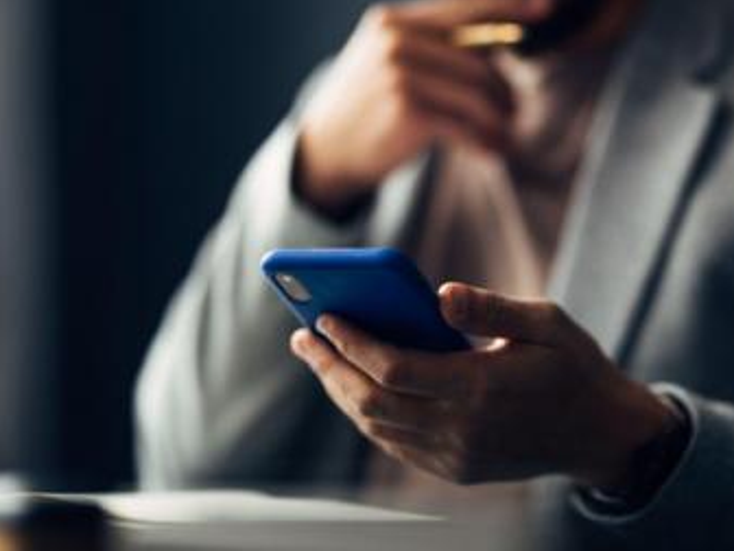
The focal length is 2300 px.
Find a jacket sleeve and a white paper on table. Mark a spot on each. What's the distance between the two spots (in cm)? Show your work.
Jacket sleeve: pixel (245, 344), depth ≈ 175.3 cm
White paper on table: pixel (234, 508), depth ≈ 122.9 cm
Difference in the image plane ≈ 8.8 cm
Depth difference = 175.3 - 122.9 = 52.4 cm
Total distance = √(difference in the image plane² + depth difference²) = √(8.8² + 52.4²) = 53.1 cm
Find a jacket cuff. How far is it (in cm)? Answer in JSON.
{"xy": [684, 479], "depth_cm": 132.4}
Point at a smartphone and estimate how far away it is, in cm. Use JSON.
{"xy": [363, 294], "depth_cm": 117.1}
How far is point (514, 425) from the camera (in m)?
1.25
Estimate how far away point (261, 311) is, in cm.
174.7
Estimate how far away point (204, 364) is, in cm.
176.9
